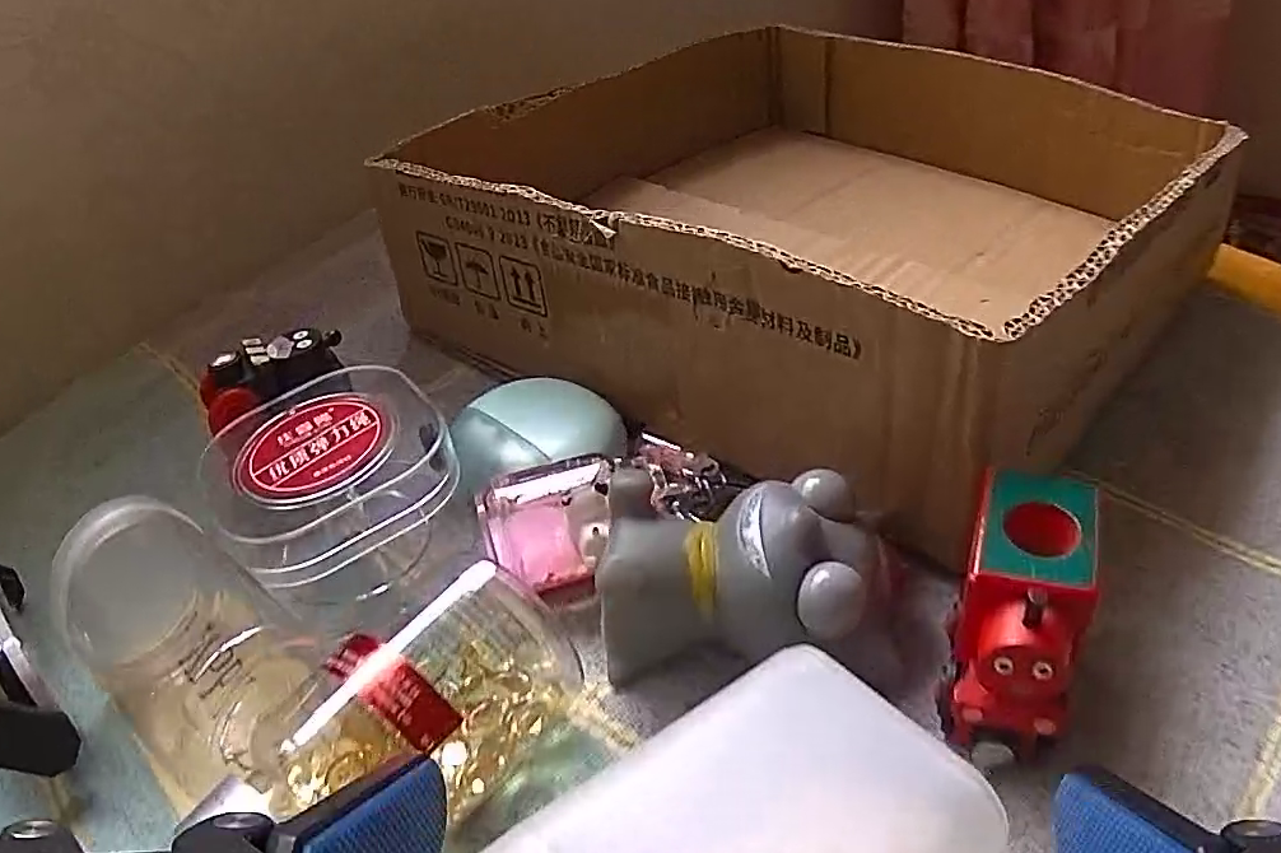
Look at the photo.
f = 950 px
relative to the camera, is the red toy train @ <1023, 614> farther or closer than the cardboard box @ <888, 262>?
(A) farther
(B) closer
(B) closer
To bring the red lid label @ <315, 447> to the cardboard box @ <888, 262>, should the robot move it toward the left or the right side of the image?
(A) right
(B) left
(A) right
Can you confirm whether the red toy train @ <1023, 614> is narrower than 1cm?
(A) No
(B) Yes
(A) No
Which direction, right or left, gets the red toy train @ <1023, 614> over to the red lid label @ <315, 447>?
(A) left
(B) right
(A) left
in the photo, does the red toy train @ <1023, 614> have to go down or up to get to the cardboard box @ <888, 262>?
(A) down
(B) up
(B) up
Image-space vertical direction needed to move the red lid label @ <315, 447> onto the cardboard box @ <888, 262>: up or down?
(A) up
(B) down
(A) up
